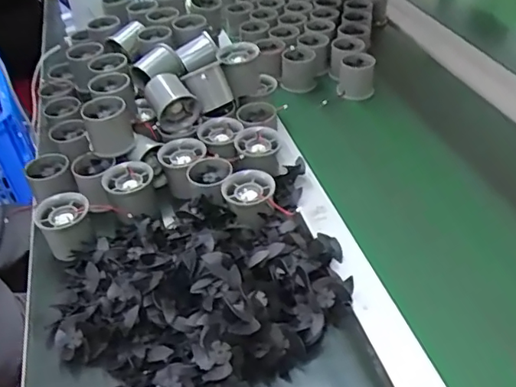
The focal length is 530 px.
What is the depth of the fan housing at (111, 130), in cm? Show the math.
Opposite edges: (108, 95), (108, 157)
True span ~ 7.5 cm
Span in the image = 157 - 95 = 62 px
Depth = focal length * true span / span in the image = 530 * 7.5 / 62 = 64.1 cm
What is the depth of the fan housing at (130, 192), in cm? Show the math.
Opposite edges: (116, 164), (129, 222)
True span ~ 7.0 cm
Span in the image = sqrt((129 - 116)**2 + (222 - 164)**2) = 59 px
Depth = focal length * true span / span in the image = 530 * 7.0 / 59 = 62.9 cm
